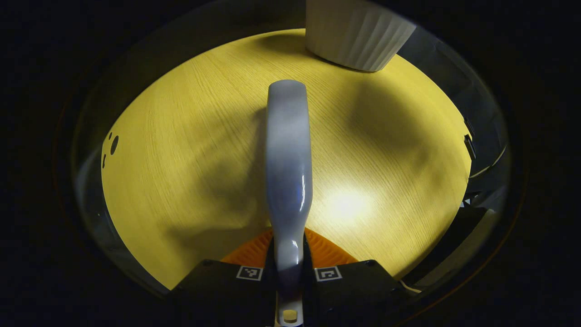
Query: Between point <397, 144> and the table at pixel <181, 172>, what's closest to the camera?
Result: The table at pixel <181, 172> is nearer the lens.
Query: Estimate the camera's range to point <350, 135>.
Result: It's 162 millimetres away.
Query: What depth does the camera see point <338, 151> at?
Result: About 157 millimetres.
Query: Depth reading at point <197, 246>?
Result: Maybe 127 millimetres.
Query: camera to point <183, 195> distance pls
Result: I'd say 136 millimetres.
Query: How distant is point <350, 135> from the table at pixel <181, 172>?
Result: About 211 millimetres apart.
Query: How far back from the lens is point <253, 262>?
Result: Its depth is about 74 millimetres.
Query: How far does the camera sit from point <325, 257>?
Result: The camera is 80 millimetres from point <325, 257>.
